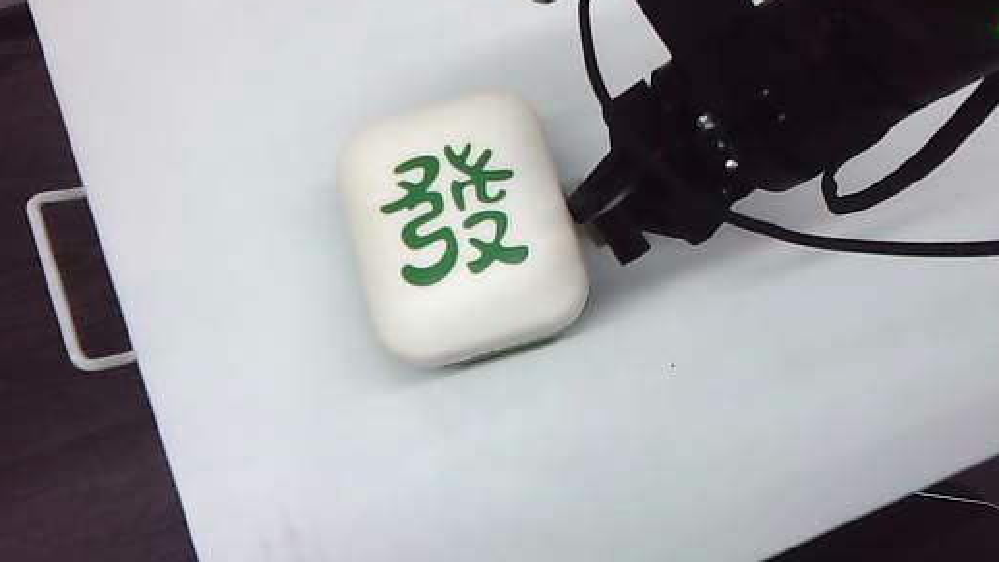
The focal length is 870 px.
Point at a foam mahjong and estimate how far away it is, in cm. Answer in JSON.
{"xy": [466, 234], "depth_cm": 33.8}
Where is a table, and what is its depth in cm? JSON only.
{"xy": [256, 2], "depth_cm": 42.2}
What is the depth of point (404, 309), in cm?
33.2
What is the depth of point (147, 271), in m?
0.384
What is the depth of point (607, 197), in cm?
33.6
